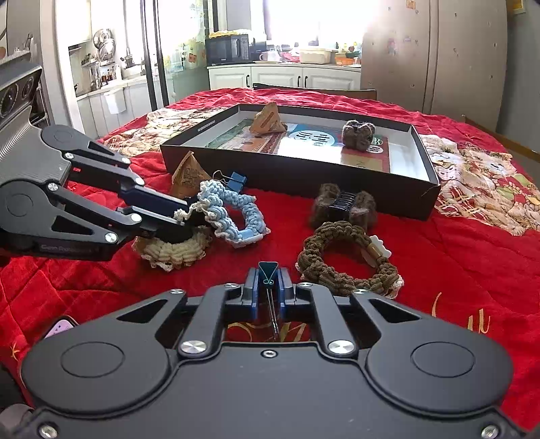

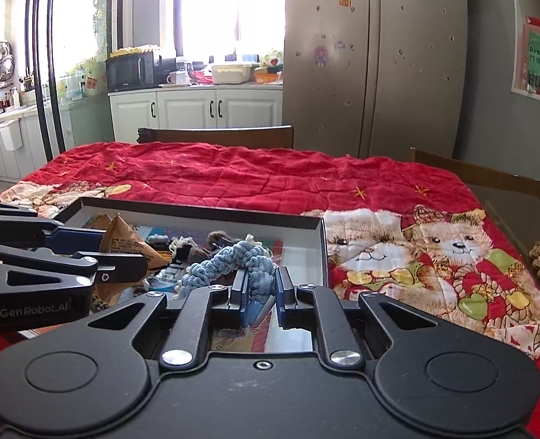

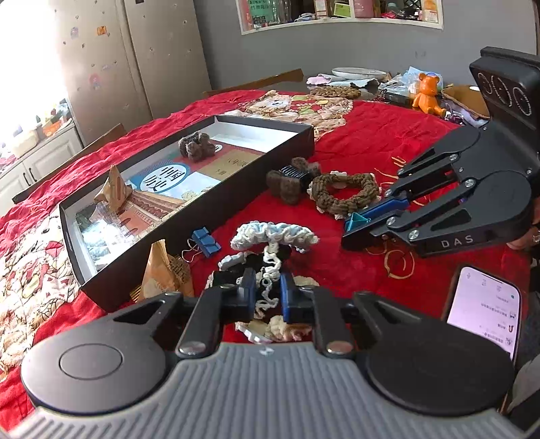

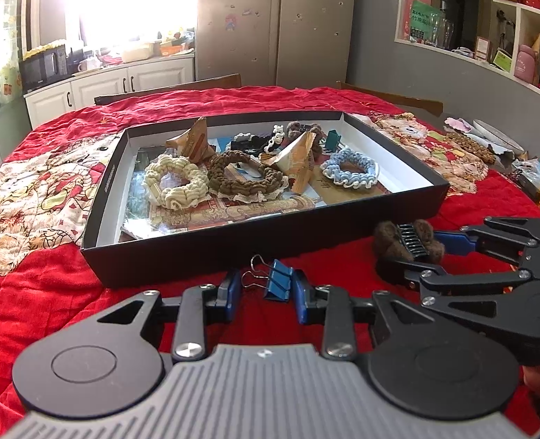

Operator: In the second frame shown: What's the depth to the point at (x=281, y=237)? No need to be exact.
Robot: ~32 cm.
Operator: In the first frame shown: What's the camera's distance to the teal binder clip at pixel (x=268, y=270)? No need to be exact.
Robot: ~13 cm.
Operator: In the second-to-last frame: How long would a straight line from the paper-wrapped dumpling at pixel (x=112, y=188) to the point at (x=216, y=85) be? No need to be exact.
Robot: ~159 cm.
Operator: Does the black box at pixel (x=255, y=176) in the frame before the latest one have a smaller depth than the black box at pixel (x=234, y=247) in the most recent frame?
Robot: No.
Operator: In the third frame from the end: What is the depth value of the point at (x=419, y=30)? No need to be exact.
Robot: ~99 cm.
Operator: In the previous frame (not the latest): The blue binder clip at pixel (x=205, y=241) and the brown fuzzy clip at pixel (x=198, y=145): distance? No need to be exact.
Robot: ~19 cm.
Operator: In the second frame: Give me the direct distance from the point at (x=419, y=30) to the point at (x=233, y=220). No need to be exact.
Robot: ~134 cm.
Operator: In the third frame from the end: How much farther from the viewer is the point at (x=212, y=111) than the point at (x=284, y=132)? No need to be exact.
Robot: ~103 cm.
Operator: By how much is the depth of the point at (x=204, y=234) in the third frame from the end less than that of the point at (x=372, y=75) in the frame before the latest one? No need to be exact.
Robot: 42 cm.
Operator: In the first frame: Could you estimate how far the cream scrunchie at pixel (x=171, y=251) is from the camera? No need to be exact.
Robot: ~18 cm.
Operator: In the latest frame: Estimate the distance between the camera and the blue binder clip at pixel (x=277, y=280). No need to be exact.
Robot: ~14 cm.
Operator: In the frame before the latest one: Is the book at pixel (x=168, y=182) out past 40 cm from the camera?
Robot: No.
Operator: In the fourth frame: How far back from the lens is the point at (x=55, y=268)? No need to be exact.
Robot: ~16 cm.
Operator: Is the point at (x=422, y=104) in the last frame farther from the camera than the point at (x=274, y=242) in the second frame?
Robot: Yes.
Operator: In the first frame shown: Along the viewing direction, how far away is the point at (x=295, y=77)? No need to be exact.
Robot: ~176 cm.
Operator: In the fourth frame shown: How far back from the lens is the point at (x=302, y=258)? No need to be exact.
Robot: ~19 cm.
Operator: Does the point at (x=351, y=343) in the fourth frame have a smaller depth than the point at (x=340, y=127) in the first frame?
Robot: Yes.
